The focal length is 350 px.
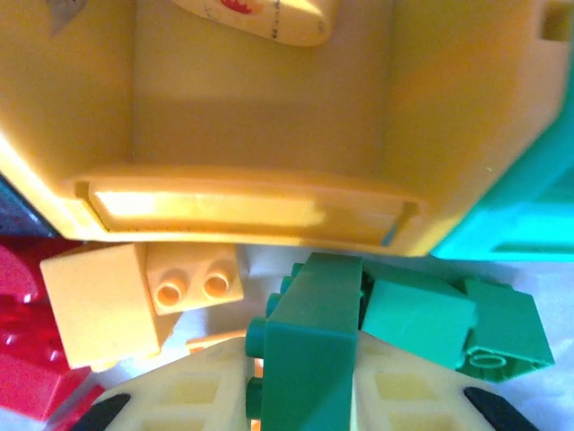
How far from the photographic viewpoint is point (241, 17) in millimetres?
120

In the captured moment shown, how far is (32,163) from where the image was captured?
3.27 inches

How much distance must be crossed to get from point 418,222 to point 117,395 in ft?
0.28

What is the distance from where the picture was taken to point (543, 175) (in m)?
0.08

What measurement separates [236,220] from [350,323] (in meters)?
0.05

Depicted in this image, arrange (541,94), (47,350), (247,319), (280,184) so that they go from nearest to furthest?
(541,94) < (280,184) < (47,350) < (247,319)

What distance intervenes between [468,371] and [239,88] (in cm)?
14.6

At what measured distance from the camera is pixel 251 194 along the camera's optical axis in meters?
0.10

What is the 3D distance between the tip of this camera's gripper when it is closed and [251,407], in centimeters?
2.3

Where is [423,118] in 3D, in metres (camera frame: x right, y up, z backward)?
(0.041, 0.029, -0.105)

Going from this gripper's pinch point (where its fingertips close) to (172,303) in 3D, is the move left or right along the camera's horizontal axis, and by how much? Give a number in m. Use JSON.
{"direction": "left", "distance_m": 0.041}

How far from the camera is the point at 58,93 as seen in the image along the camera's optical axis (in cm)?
8.8

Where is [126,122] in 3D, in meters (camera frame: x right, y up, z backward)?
(-0.060, 0.034, -0.128)

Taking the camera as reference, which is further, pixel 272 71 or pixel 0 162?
pixel 272 71

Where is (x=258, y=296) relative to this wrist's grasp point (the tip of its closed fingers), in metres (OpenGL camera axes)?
(-0.015, 0.002, -0.058)

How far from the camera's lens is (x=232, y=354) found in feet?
0.26

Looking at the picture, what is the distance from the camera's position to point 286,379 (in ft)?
0.23

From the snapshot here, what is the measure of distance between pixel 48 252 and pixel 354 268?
0.345 feet

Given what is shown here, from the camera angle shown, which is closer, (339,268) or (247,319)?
(339,268)

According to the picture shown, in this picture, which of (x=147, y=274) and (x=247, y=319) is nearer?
(x=147, y=274)

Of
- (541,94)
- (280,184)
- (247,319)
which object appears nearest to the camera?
(541,94)

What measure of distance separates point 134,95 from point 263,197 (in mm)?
73

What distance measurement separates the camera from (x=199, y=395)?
0.07 meters

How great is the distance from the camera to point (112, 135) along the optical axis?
0.386 ft

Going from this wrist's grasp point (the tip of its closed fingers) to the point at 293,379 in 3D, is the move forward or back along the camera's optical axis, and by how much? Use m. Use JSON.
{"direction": "back", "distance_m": 0.023}

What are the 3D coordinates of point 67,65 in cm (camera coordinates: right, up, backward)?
(-5.9, 4.0, -9.1)

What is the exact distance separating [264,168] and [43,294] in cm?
9.0
